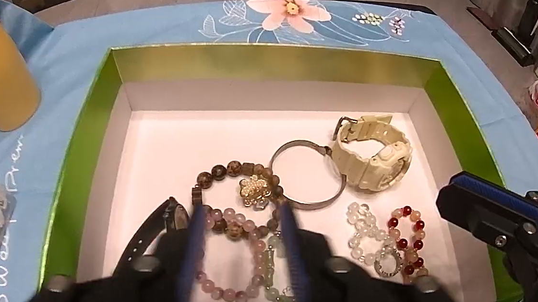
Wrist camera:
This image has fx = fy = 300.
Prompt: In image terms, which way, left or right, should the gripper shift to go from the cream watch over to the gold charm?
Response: left

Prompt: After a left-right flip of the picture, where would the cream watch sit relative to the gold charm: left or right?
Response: left

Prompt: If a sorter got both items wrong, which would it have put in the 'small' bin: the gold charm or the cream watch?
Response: the cream watch

